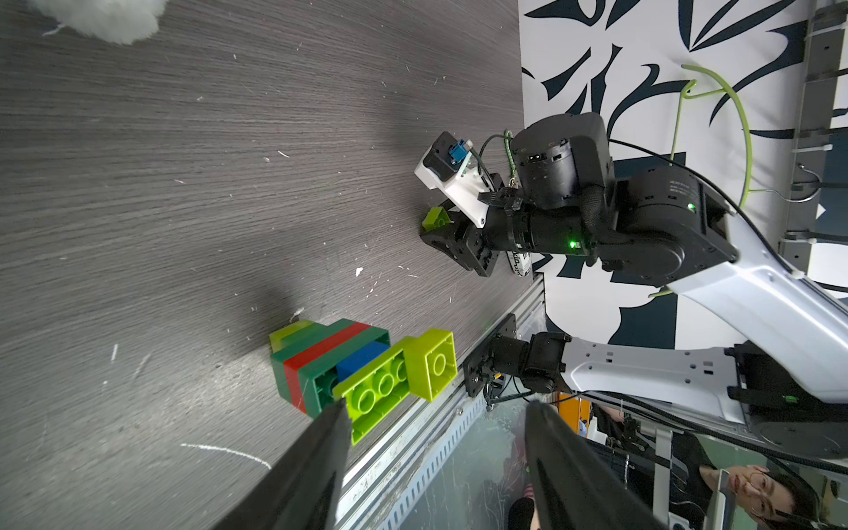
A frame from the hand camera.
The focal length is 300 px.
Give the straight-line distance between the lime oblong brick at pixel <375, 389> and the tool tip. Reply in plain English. The gap is 9.3 cm.
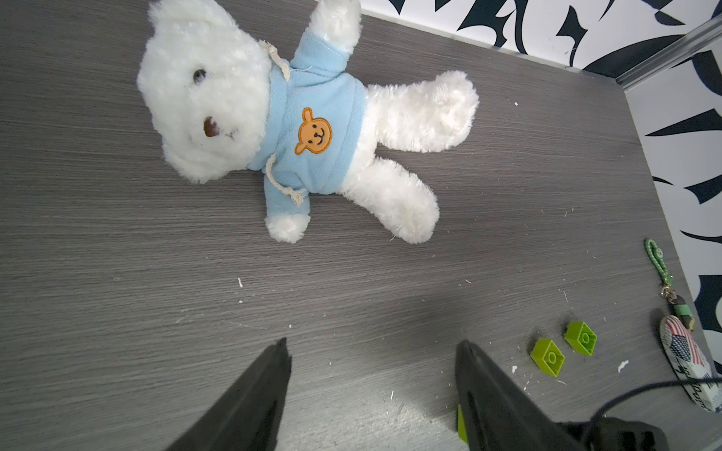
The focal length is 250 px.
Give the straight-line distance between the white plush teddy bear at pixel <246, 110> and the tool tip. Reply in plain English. The gap is 19.2 cm.
